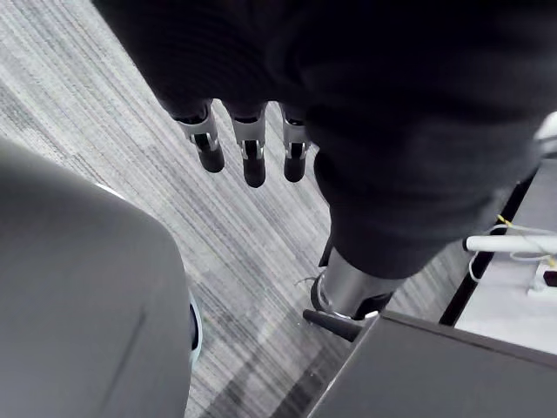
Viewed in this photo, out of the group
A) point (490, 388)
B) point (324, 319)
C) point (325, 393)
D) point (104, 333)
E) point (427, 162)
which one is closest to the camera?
point (427, 162)

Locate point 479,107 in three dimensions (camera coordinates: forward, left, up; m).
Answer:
(0.044, -0.033, 0.019)

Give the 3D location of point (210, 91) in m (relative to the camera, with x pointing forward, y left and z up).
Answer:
(0.076, 0.022, 0.037)

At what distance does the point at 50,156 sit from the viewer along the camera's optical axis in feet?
1.499

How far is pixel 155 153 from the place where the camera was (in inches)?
20.90

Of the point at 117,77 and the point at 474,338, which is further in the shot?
the point at 117,77

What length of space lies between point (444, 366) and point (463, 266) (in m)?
0.826

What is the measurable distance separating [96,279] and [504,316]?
0.981m

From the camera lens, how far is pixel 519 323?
0.715 meters

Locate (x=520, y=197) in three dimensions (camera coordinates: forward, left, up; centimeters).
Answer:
(106.6, -96.4, 8.8)

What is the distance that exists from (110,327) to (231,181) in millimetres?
452

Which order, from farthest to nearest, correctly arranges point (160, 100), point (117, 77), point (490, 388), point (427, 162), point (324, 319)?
point (324, 319) → point (117, 77) → point (490, 388) → point (160, 100) → point (427, 162)

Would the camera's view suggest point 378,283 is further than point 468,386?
No

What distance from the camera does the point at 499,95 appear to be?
42 millimetres

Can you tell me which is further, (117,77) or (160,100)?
(117,77)

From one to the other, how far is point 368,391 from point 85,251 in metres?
0.360

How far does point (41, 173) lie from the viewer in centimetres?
18.5

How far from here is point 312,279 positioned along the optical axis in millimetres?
700

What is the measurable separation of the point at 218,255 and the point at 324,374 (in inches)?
17.34

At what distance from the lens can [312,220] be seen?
70.7 centimetres

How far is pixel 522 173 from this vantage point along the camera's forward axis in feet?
0.192

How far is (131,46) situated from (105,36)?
23.88 inches

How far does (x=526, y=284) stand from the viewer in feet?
2.555
